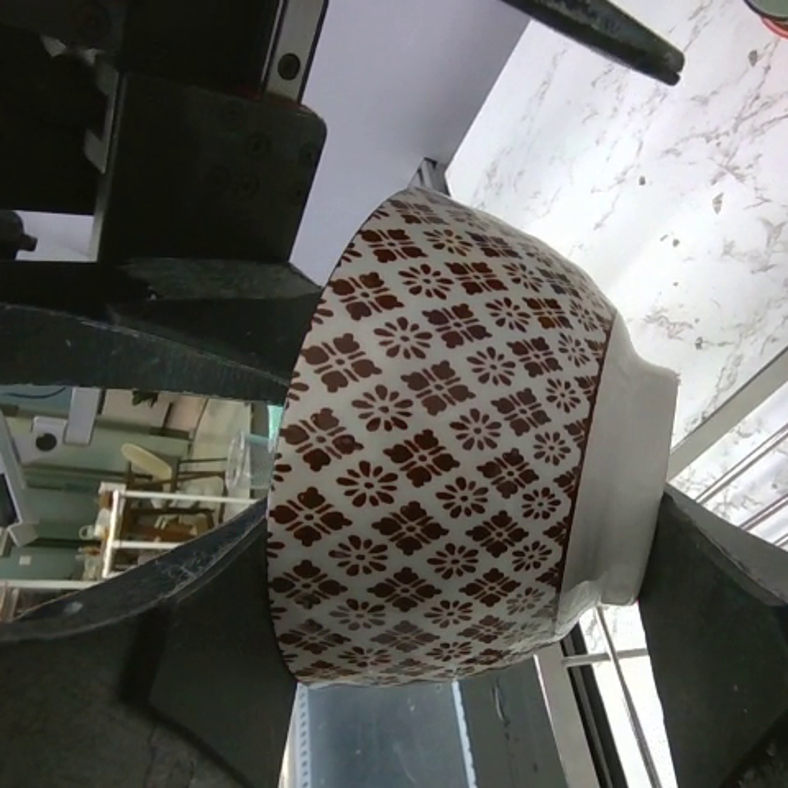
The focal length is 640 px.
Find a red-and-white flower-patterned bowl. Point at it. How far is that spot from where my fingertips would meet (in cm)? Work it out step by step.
Where the fingertips would meet: at (474, 485), depth ≈ 14.9 cm
Red-and-white flower-patterned bowl: at (476, 434), depth ≈ 10.5 cm
Ahead = object depth - fingertip depth = 10.5 - 14.9 = -4.4 cm
Right of the fingertips ≈ 0.1 cm
Down from the fingertips ≈ -1.4 cm
Distance = sqrt(ahead^2 + right^2 + down^2) = sqrt((-4.4)^2 + 0.1^2 + (-1.4)^2) = 4.6 cm
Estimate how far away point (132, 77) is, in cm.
12.3
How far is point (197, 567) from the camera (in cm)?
9.0
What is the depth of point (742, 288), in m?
0.344
